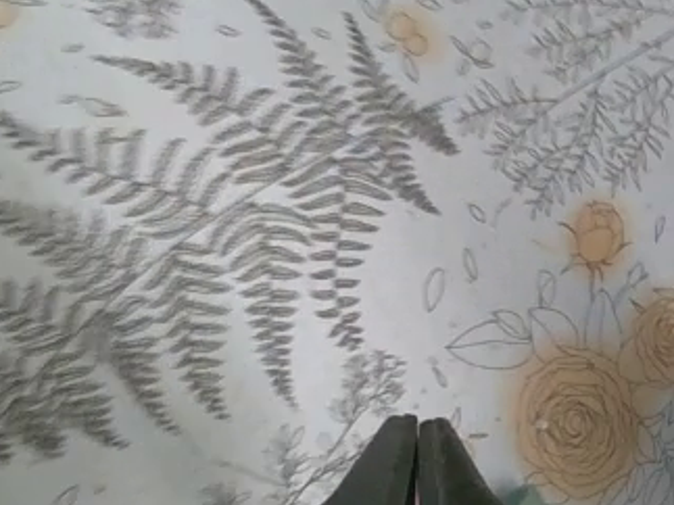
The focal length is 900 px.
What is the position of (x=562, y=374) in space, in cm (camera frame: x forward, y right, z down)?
(25.3, 6.5, 3.5)

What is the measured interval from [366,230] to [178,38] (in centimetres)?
7.0

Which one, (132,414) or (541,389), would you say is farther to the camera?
(541,389)

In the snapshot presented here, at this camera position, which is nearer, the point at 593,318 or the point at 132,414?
the point at 132,414

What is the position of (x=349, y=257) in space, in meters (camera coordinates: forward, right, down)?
(0.245, 0.004, 0.002)

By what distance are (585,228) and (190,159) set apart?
0.12m

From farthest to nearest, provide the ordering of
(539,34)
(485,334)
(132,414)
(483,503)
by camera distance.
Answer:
(539,34) → (485,334) → (132,414) → (483,503)

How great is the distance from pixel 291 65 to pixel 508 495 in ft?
0.43

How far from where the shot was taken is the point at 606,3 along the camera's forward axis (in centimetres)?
27.9

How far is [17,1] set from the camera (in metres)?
0.24

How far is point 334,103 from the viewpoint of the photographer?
251 mm

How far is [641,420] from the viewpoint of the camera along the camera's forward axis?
0.840ft

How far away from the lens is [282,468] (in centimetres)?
23.0

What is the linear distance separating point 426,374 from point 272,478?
0.05 metres

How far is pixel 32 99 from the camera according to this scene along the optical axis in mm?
233

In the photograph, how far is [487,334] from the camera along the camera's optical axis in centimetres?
25.0

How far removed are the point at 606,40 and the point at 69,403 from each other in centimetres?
18.8

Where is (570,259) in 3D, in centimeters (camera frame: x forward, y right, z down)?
(26.0, 6.9, 0.2)

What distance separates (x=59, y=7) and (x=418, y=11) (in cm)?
9.6

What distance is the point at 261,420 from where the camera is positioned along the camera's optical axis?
0.758 ft

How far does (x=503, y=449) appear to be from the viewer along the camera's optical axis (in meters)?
0.24

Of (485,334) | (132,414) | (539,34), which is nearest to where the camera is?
(132,414)
